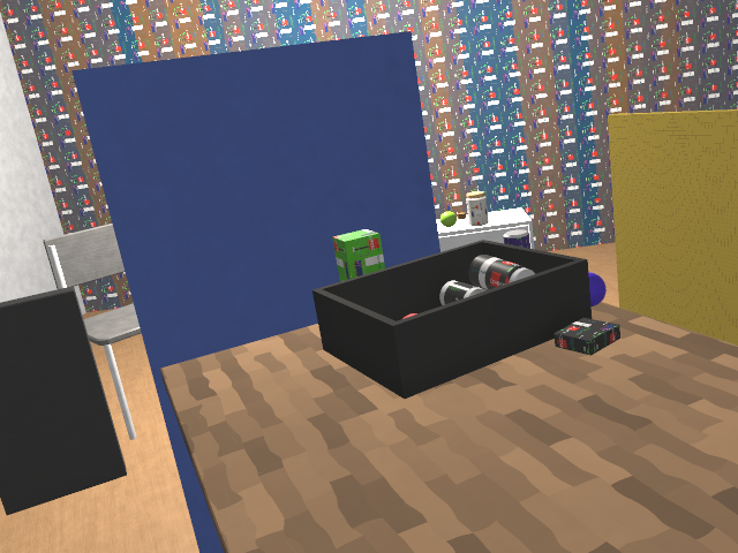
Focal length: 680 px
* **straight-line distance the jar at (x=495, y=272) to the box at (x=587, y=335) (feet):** 0.7
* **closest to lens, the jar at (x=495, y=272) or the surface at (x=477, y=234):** jar at (x=495, y=272)
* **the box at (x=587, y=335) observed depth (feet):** 3.6
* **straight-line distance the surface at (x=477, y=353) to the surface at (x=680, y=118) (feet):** 2.6
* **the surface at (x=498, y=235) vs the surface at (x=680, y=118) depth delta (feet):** 3.3
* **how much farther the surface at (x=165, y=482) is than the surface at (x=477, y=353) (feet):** 4.8
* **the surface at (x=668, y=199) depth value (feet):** 5.1
